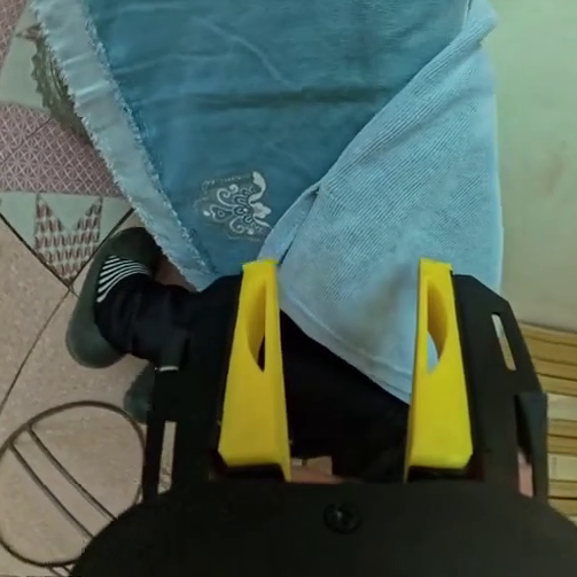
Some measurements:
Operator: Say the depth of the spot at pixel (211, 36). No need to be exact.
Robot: 8 in
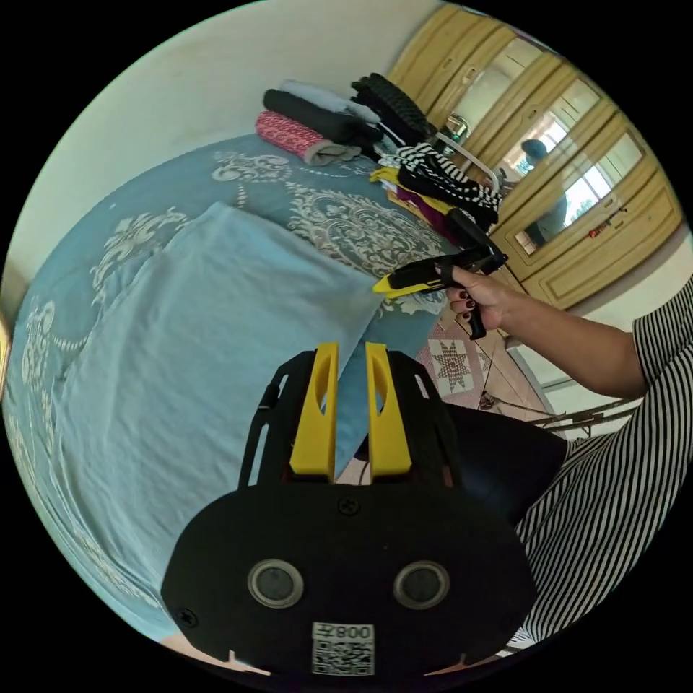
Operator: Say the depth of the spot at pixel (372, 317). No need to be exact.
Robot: 15 in
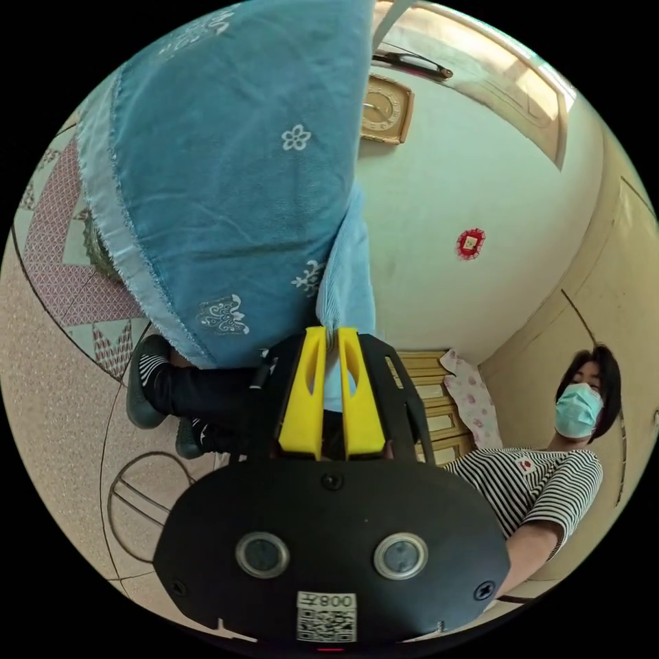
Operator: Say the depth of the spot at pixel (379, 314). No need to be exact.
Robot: 85 in
